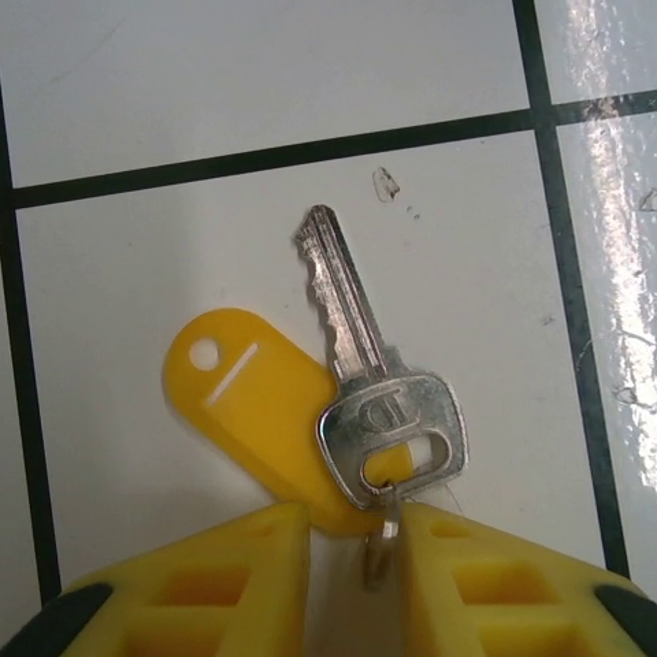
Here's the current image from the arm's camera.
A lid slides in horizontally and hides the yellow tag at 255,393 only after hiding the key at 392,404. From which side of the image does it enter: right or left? right
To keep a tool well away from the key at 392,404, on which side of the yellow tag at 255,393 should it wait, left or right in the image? left
